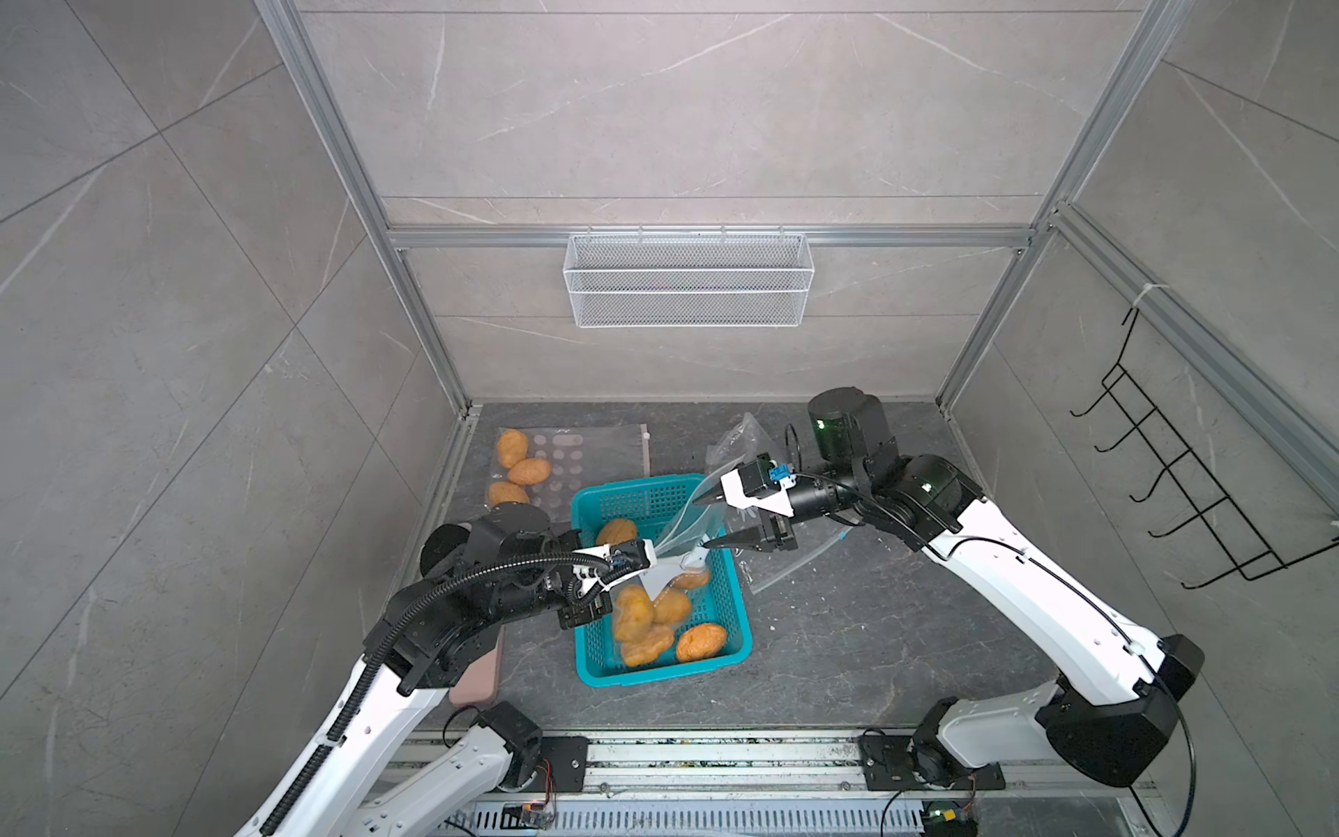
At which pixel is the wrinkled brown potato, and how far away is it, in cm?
(513, 443), 108.5 cm
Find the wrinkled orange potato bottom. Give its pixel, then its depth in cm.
(702, 642), 80.9 cm
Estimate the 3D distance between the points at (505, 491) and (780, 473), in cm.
69.1
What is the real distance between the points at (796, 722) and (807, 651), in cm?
11.2
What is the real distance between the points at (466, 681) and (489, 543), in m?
0.49
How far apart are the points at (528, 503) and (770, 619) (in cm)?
56.2
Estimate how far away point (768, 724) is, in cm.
79.3
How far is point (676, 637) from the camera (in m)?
0.82
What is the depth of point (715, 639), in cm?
81.3
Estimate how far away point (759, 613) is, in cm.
90.5
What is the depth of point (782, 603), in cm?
91.7
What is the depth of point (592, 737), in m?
0.78
